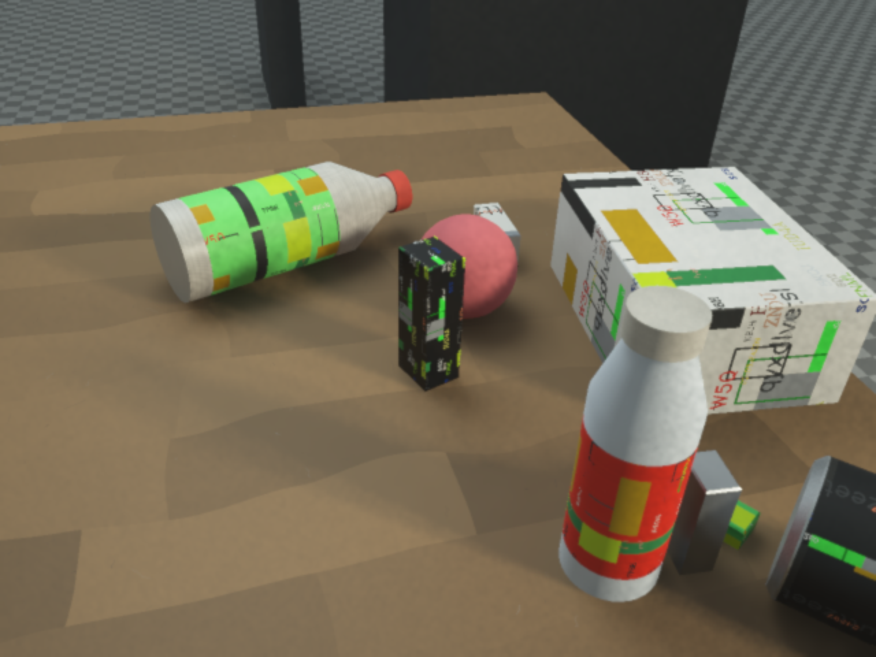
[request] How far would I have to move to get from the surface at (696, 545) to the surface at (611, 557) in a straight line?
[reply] ~1.7in.
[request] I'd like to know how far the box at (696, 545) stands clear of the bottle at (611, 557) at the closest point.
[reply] ~0.2in.
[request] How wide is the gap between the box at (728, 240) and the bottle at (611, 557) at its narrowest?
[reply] ~3.0in.
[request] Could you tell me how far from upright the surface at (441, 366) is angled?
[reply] ~0 degrees.
